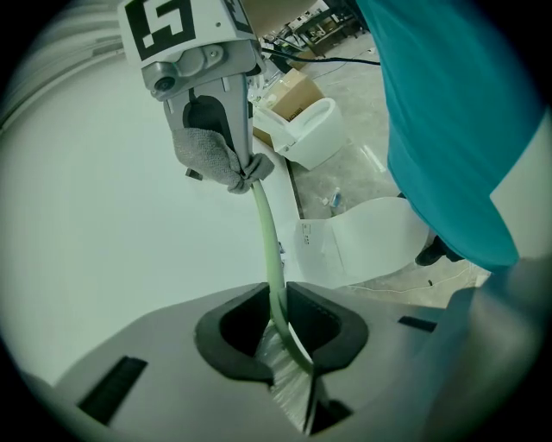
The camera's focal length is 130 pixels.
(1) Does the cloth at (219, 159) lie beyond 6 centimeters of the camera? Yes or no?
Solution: Yes
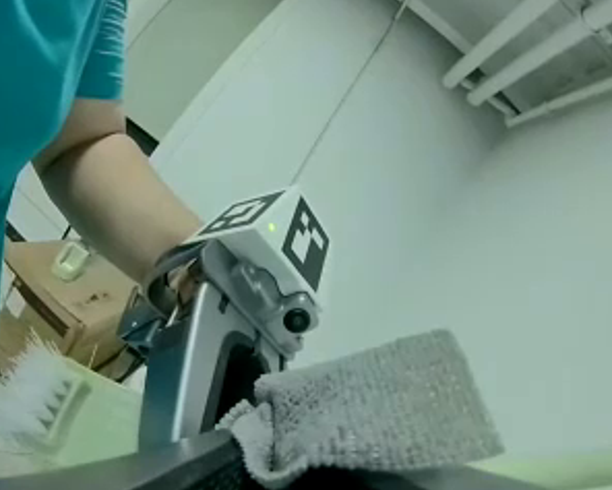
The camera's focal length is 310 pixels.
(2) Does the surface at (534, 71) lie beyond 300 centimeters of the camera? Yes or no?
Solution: No
